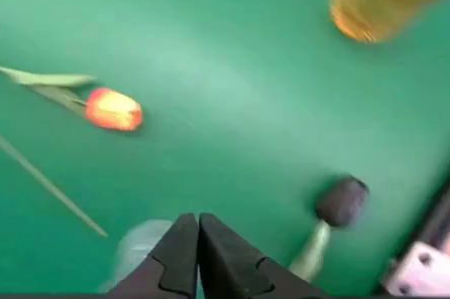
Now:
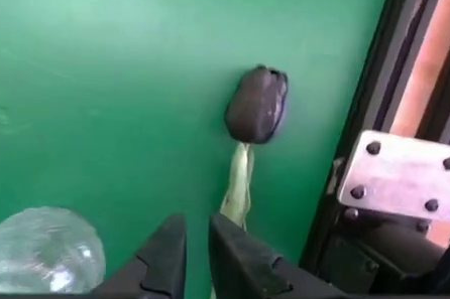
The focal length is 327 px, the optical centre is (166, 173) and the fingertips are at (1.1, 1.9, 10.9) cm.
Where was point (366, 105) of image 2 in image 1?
[427, 223]
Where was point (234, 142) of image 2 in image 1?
[317, 219]
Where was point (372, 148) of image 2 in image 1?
[423, 257]
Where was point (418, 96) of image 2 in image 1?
out of view
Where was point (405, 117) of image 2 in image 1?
out of view
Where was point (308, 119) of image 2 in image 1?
[375, 222]
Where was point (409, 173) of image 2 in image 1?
out of view
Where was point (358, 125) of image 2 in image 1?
[416, 235]
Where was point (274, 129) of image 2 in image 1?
[349, 220]
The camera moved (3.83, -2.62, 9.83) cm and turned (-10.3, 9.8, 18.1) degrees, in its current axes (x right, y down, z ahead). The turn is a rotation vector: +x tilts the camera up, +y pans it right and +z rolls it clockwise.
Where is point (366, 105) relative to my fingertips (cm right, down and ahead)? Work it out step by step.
Match in image 1: (427, 223)
Lens distortion: small
Corrected for the turn = (427, 223) rotated by (10.3, -9.8, -18.1) degrees = (342, 96)
Disparity in x = 342 - 366 = -24 px
Pixels from centre = 342 - 166 = 176 px
Depth = (focal length * move right - pixels from centre * move ahead) / disparity = (327 * 3.83 - 176 * 9.83) / (-24) = (1252.41 - 1730.08) / (-24) = -477.67 / (-24) = 19.9 cm
Right of the camera ~ 12.3 cm
Down from the camera ~ -4.2 cm
From the fingertips = (right, down, depth) - fingertips = (12.3, -4.2, 19.9) - (1.1, 1.9, 10.9) = (11.2, -6.1, 9.0) cm
Between the fingers? no
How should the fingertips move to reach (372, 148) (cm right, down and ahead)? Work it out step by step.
Match in image 1: (423, 257)
Lens distortion: small, but the parallax is too slight for a reliable depth
Depth by eye ~ 20.7 cm
Right of the camera ~ 13.2 cm
Down from the camera ~ -1.6 cm
From the fingertips = (right, down, depth) - fingertips = (13.2, -1.6, 20.7) - (1.1, 1.9, 10.9) = (12.1, -3.5, 9.8) cm
Between the fingers? no
